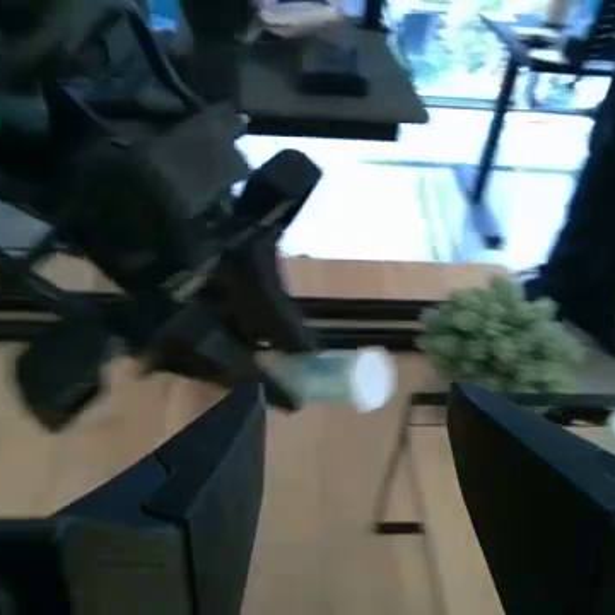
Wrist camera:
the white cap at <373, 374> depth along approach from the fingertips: 0.117 metres
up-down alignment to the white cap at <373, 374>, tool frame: down: 0.055 metres
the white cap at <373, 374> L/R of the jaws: right
